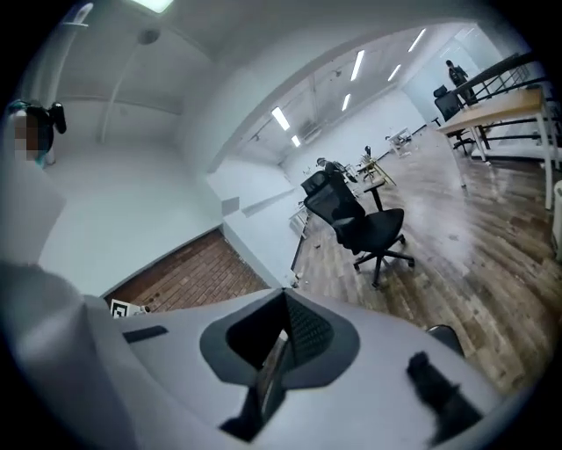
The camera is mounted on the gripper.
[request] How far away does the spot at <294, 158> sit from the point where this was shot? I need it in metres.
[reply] Around 5.924m.
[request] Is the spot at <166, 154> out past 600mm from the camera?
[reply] Yes.
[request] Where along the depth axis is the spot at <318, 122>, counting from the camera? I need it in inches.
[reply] Around 196.8in.
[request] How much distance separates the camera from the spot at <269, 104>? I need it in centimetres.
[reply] Around 128.7cm.
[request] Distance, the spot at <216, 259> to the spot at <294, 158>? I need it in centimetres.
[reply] Around 584.7cm.
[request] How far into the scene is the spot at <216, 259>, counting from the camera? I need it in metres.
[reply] Around 1.492m.
